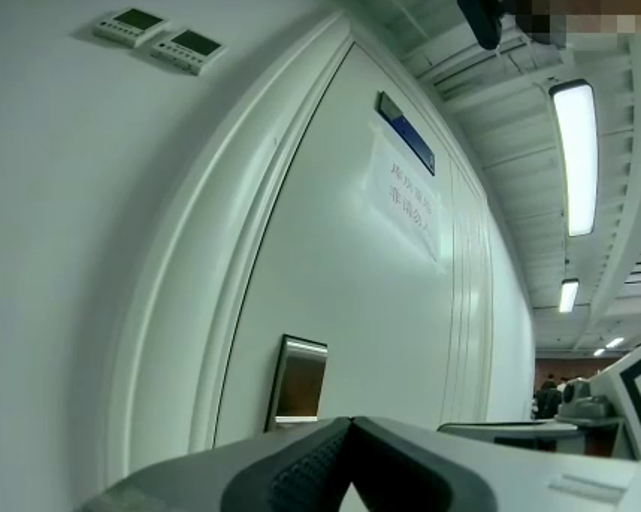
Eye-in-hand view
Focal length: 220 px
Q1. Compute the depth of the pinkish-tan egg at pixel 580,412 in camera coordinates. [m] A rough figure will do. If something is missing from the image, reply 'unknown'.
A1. unknown

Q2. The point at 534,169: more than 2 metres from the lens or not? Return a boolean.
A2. false

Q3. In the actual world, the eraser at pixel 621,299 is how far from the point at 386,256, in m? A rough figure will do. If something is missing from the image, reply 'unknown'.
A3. unknown

